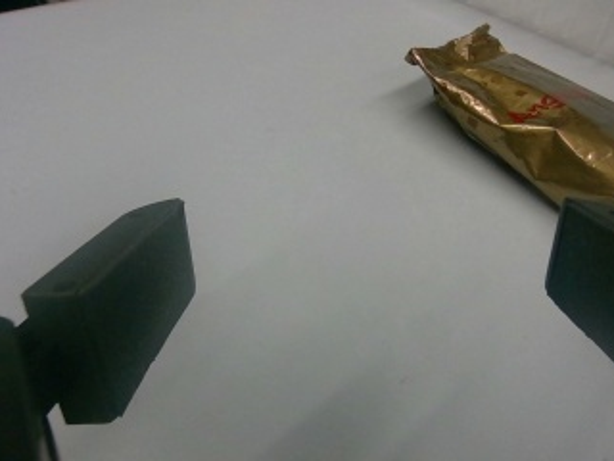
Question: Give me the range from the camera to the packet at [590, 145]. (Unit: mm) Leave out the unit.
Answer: 181

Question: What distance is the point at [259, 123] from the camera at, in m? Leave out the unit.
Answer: 0.248

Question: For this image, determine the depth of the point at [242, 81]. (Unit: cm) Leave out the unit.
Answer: 28.3

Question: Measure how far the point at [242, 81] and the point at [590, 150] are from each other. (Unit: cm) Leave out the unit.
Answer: 21.1

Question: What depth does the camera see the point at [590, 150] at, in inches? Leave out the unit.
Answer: 7.1

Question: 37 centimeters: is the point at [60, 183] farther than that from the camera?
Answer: No.

